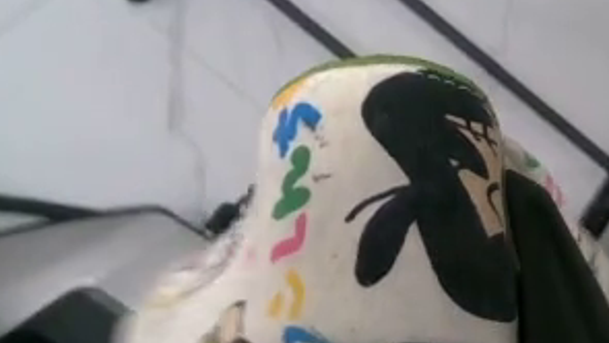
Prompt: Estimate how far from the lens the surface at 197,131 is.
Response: 96.2 cm

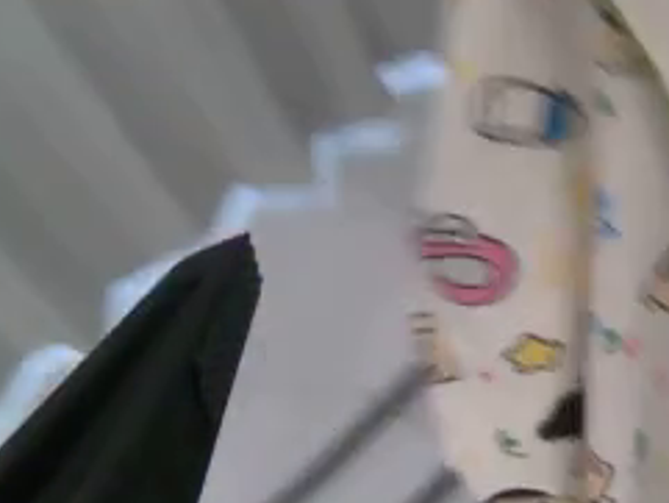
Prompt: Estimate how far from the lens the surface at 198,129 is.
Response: 148.2 cm

